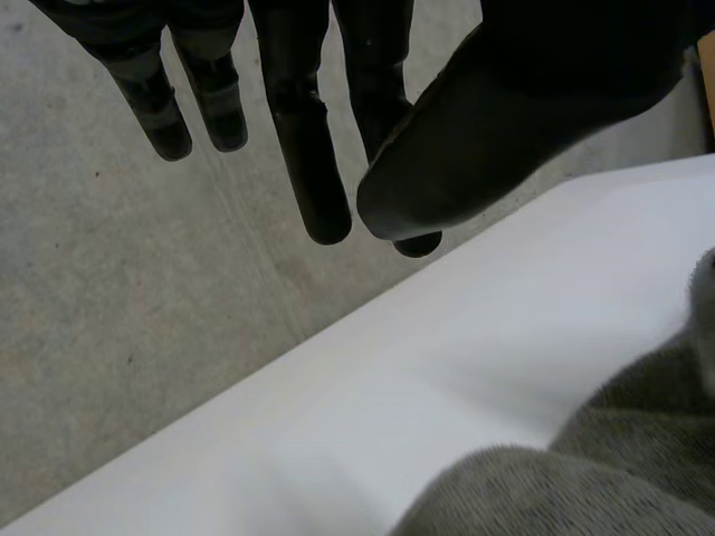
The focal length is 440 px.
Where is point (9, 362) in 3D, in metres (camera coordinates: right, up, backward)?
(-0.394, -0.103, -0.491)

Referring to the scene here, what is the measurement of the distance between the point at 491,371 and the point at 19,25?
24.35 inches

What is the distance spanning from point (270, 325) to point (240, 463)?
0.239m

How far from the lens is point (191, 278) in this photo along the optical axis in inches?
22.75

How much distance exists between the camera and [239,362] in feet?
2.006

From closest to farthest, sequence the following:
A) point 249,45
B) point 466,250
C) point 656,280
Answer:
point 656,280 → point 249,45 → point 466,250

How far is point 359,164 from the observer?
2.248 feet

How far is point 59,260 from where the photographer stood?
0.508 metres

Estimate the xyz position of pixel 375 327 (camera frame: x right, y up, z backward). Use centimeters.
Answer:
(2.3, -7.6, -59.2)

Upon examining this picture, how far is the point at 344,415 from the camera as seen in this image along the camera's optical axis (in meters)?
0.421

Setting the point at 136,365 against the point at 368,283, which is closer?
the point at 136,365

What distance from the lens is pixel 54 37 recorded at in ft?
1.634

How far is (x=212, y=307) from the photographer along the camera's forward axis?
1.941 ft

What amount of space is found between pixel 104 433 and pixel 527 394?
1.636 feet

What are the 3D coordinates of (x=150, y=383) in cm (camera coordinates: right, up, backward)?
(-26.7, -14.4, -55.9)

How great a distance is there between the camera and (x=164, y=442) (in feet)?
1.730

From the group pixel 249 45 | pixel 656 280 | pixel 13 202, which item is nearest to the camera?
pixel 656 280

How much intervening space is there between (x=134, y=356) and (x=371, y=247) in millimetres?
369

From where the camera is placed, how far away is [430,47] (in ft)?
2.425

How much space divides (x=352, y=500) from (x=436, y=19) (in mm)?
745

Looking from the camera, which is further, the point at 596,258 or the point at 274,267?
the point at 274,267

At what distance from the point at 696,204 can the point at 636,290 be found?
213 mm
